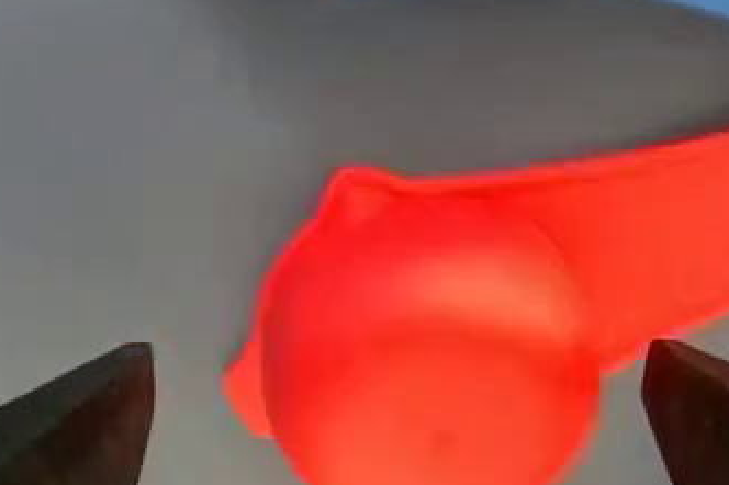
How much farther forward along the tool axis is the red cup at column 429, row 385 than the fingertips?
0.006 m in the pointing direction.
